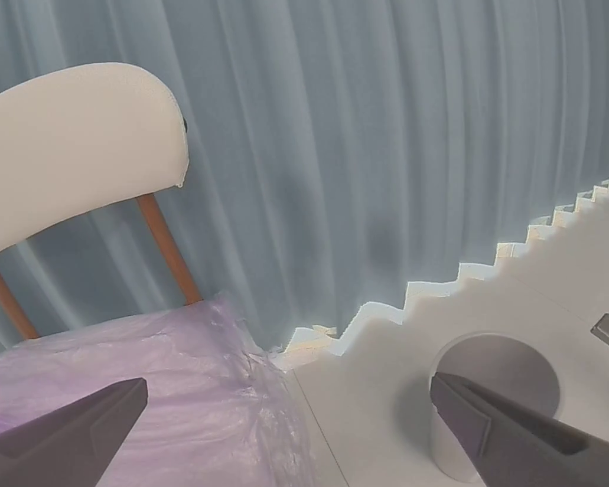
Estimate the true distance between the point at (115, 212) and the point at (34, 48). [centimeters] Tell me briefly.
Measured in 3D, the distance from the point at (115, 212) to the point at (34, 48) is 35.9cm.
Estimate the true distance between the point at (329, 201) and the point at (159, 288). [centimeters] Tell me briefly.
Measured in 3D, the distance from the point at (329, 201) to the point at (159, 288) is 42.0cm.
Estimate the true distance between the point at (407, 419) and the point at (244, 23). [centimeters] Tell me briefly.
Measured in 3D, the distance from the point at (407, 419) to the point at (244, 23) is 91.5cm.
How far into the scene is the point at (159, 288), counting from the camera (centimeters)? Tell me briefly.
The depth of the point at (159, 288) is 59.0cm.
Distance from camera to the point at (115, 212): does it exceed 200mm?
Yes
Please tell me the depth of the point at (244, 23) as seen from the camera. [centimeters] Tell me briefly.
Along the camera's viewing axis, the point at (244, 23) is 49.9cm out.
